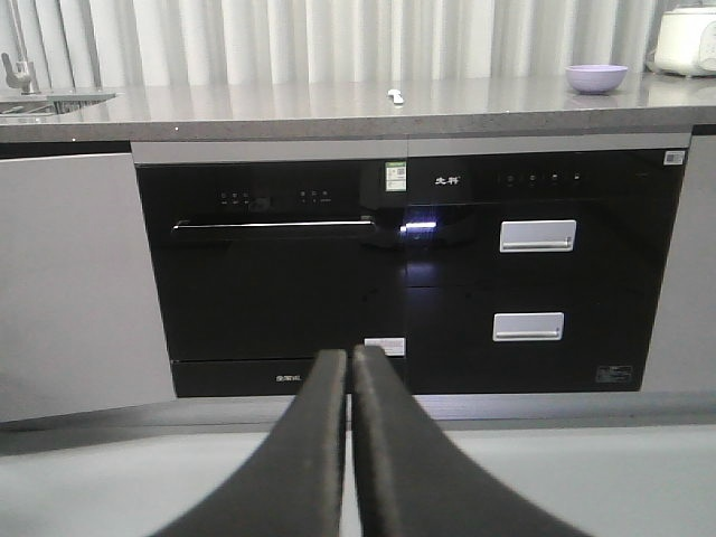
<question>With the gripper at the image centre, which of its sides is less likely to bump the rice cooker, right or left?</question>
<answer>left</answer>
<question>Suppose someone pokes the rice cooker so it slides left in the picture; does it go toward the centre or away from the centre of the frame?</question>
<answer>toward the centre</answer>
